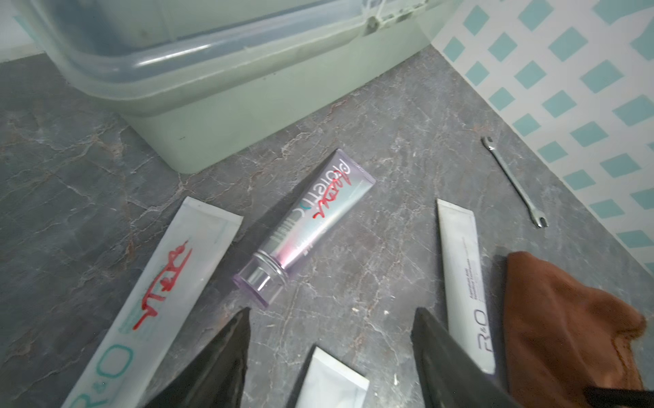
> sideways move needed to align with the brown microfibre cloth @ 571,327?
right: 0.246 m
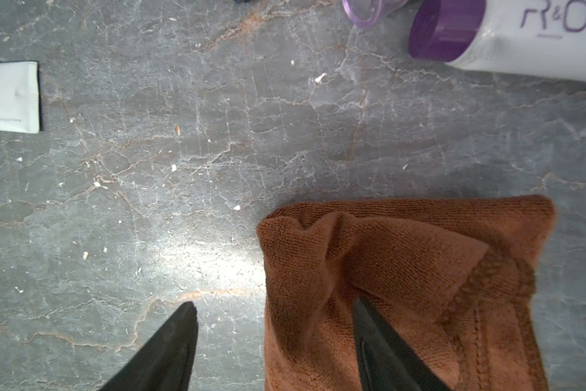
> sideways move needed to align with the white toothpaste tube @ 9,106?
left: 0.199 m
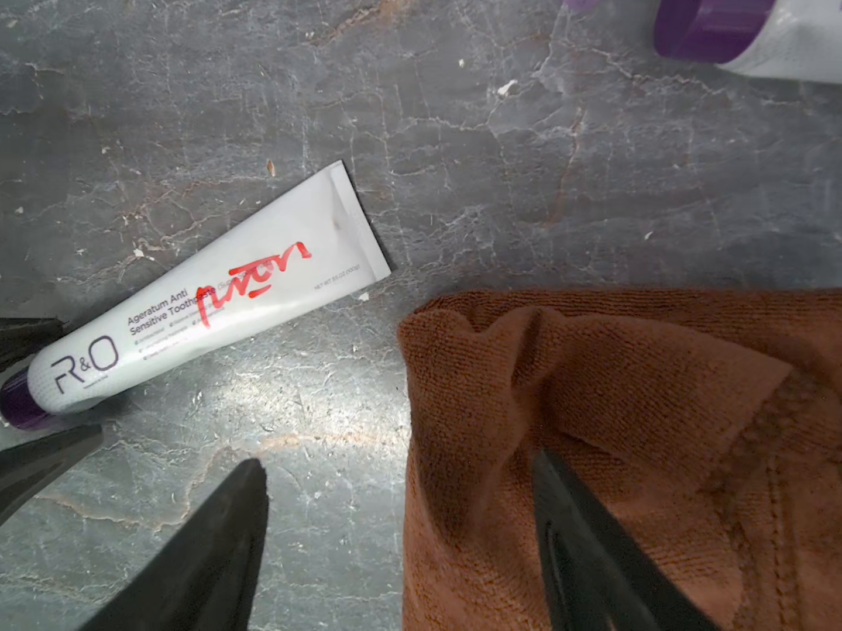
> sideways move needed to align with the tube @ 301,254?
left: 0.042 m
